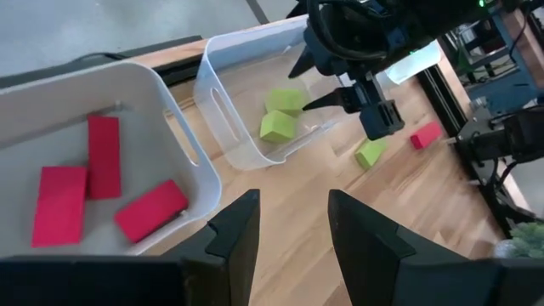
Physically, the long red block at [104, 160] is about 7.5 centimeters in length.
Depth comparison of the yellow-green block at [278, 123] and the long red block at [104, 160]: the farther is the yellow-green block.
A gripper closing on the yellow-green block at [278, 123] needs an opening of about 4.2 centimeters.
